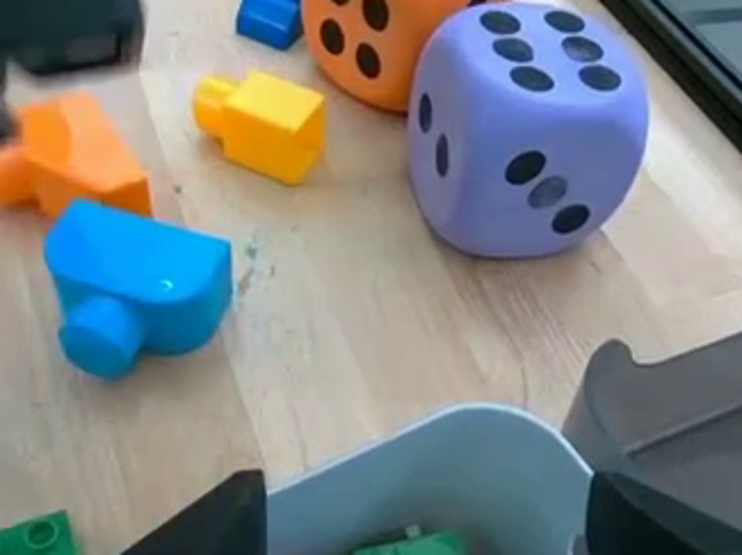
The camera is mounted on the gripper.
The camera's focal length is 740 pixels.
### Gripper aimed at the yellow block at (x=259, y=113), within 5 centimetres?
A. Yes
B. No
B

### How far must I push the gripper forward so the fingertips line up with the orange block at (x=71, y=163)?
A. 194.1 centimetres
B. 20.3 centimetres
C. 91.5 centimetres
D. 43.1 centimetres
B

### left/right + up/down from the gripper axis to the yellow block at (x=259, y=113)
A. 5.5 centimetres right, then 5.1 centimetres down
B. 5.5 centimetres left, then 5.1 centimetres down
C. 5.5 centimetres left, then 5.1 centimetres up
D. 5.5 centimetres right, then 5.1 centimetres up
C

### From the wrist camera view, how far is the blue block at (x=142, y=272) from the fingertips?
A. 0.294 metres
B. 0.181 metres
B

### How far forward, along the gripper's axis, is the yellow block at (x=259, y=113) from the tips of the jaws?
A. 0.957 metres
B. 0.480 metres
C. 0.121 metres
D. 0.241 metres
D

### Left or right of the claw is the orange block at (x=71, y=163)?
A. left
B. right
A

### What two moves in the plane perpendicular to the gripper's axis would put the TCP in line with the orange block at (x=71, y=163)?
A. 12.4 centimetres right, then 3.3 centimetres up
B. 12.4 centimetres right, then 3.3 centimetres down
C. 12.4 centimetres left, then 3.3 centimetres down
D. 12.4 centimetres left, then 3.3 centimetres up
D

